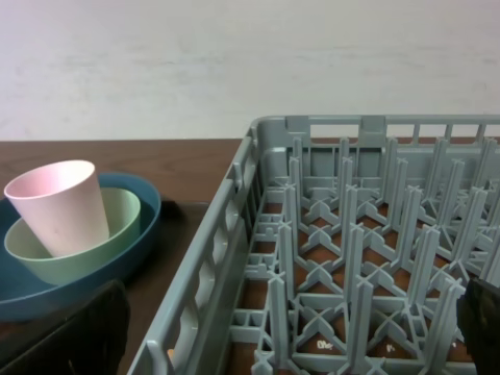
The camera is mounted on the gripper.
The cup at x=54, y=196, left of the hand or right of it?
a. left
b. right
a

In the photo, does the grey rack at x=450, y=192 appear to the left of the hand?
a. No
b. Yes
a

Distance from the jaw tips to the cup at x=54, y=196 along the approach axis?
a. 19 cm
b. 13 cm
c. 28 cm
a

If the end effector travels 10 cm straight along where it's pointed, does it stop short of the grey rack at x=450, y=192?
a. Yes
b. No
a

